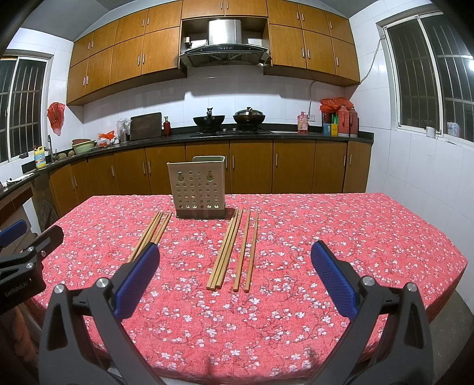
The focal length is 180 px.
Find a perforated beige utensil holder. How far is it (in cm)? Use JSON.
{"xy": [198, 186], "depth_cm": 41.9}
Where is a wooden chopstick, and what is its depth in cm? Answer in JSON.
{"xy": [255, 226], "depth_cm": 40.6}
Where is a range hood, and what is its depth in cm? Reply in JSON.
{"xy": [224, 48], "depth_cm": 129.8}
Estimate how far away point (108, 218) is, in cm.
43.4
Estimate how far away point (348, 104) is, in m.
1.686
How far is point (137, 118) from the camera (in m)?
1.814
